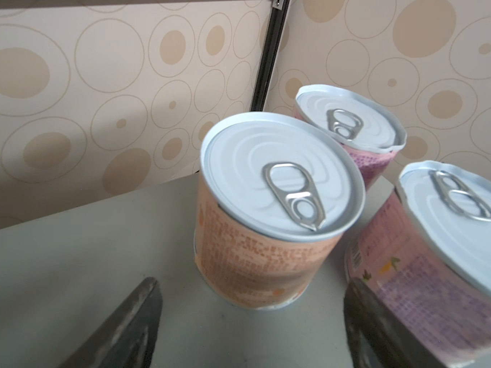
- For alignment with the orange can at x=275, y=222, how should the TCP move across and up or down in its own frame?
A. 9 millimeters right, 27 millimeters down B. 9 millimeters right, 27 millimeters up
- B
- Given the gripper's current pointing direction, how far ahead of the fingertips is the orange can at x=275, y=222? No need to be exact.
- 7 millimeters.
